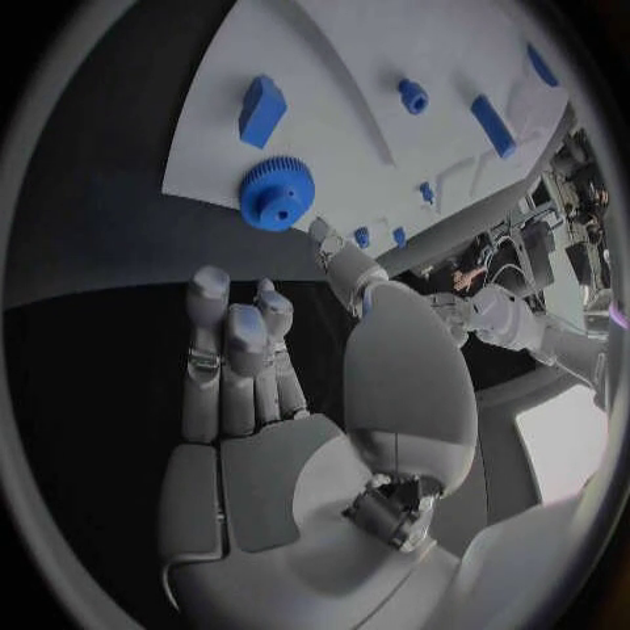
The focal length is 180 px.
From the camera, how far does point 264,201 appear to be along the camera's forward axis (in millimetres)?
116

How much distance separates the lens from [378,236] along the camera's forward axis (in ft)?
0.928

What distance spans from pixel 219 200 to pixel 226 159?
3.4 centimetres

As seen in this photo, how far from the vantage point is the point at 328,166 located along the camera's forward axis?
122 millimetres

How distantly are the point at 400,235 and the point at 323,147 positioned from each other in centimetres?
21.3

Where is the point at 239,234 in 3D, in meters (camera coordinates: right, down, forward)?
(-0.077, -0.071, 0.178)

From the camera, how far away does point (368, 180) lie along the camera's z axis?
5.81 inches

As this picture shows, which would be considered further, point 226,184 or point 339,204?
point 339,204

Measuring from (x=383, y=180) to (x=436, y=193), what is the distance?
0.108m

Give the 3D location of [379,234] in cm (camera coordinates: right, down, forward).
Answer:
(11.8, -10.8, 27.2)

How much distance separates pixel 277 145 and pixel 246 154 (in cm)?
2.1

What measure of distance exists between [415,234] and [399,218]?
117 mm

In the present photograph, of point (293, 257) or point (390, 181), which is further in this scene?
point (293, 257)

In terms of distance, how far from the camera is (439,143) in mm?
106

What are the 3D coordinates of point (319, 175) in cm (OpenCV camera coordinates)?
(0.8, -9.2, 12.9)

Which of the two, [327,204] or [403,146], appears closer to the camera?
[403,146]

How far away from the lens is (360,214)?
0.665ft

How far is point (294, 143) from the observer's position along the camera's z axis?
97 mm

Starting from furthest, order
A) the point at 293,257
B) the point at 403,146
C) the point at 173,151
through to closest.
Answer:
the point at 293,257 > the point at 403,146 > the point at 173,151

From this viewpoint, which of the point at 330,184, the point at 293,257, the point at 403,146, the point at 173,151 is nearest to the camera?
the point at 173,151

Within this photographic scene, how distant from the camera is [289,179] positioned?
0.361 ft

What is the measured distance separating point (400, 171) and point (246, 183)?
146 millimetres

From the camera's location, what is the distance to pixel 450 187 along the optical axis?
0.535 feet
